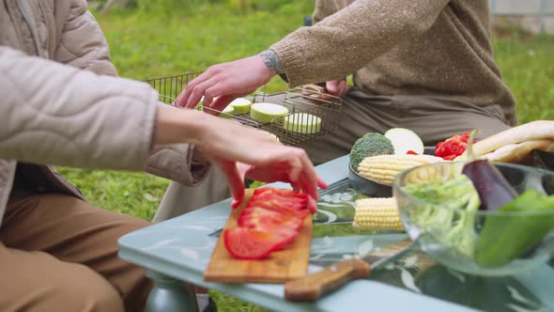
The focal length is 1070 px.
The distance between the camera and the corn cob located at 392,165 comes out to 1.7 m.
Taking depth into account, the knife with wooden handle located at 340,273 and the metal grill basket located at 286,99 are 0.9 m apart.
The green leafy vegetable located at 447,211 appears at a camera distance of 1.4 m.
